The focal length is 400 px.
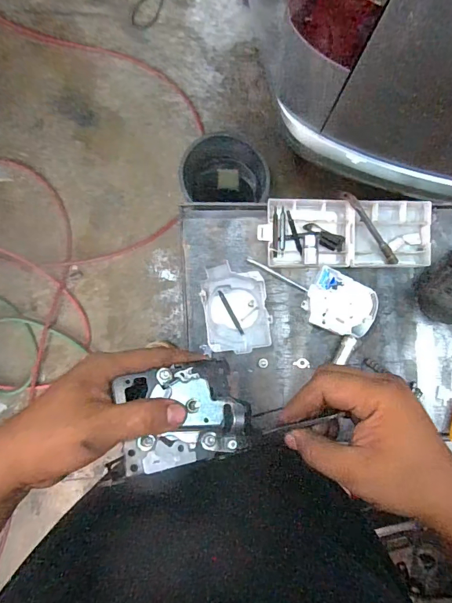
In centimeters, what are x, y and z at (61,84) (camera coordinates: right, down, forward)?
(-53.0, -70.1, 148.2)

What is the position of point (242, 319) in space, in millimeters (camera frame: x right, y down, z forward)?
(24, 27, 524)

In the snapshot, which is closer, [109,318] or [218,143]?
[218,143]

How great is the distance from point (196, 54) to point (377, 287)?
1.291 m

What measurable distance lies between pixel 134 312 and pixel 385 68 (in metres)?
1.016

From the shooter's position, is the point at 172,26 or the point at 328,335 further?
the point at 172,26

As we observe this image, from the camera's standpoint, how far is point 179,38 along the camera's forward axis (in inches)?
58.95

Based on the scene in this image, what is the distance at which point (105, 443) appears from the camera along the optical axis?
27.1cm

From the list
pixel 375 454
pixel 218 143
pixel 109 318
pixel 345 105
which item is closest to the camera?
pixel 375 454

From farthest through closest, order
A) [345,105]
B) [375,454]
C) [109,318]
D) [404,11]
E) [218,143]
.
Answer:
1. [109,318]
2. [218,143]
3. [345,105]
4. [404,11]
5. [375,454]

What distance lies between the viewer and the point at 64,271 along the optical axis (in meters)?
1.408

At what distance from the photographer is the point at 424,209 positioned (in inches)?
20.66

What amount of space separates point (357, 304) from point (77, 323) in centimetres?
109.4

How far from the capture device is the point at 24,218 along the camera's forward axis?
146.4cm

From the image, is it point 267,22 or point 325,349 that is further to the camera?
point 267,22

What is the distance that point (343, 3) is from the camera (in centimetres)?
67.0

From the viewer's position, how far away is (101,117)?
143.6cm

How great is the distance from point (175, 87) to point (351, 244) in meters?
1.192

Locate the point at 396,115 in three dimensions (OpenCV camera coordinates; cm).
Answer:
(46.0, -48.8, 108.2)

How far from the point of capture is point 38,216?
147.9cm

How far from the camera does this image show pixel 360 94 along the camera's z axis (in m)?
1.085

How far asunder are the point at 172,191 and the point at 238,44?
0.571 meters

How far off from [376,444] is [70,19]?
1801mm
